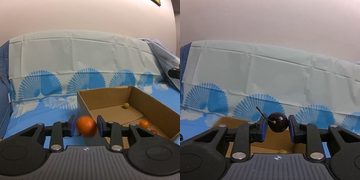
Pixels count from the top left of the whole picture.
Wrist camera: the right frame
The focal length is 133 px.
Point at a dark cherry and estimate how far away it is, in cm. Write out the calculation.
Pixel: (277, 124)
Opposite edges: (276, 111), (279, 132)
Apparent size = √((279 − 276)² + (132 − 111)²) = 21 px
True size ≈ 2.1 cm
Distance from the camera = focal length × true size / apparent size = 133 × 2.1 / 21 = 13.3 cm
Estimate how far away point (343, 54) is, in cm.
85.9
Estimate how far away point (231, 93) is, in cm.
65.7
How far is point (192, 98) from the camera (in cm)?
62.3
